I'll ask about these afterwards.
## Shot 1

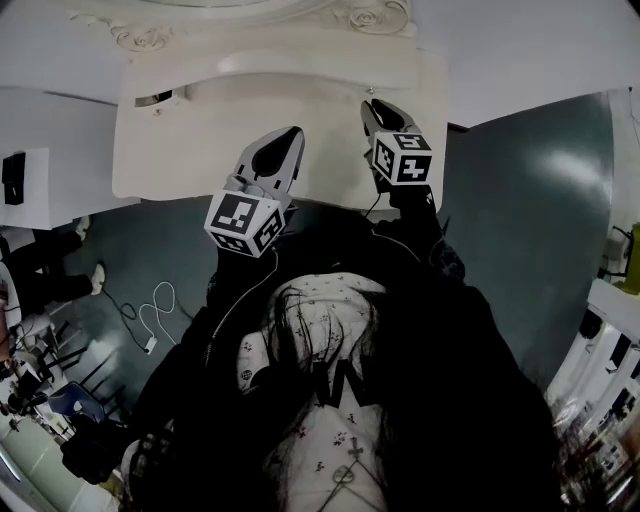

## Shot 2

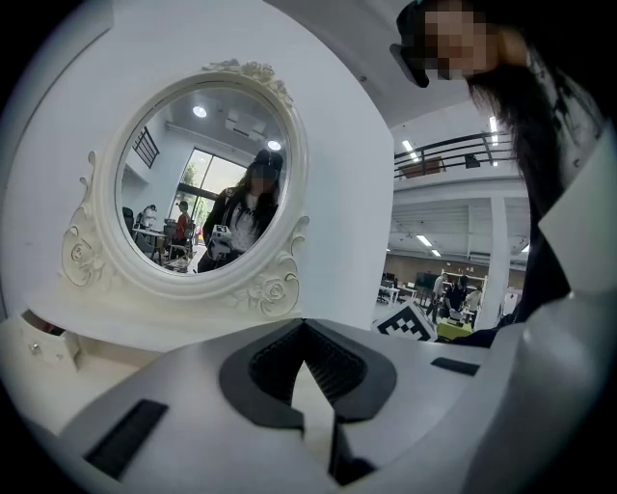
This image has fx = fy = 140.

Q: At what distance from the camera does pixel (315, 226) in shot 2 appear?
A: 0.463m, roughly.
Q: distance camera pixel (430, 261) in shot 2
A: 4.690m or so.
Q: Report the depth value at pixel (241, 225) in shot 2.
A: 0.348m or so.
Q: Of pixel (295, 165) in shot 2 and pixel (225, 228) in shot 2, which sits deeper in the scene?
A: I think pixel (295, 165) in shot 2.
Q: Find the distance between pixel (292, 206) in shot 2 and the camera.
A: It's about 0.389m away.
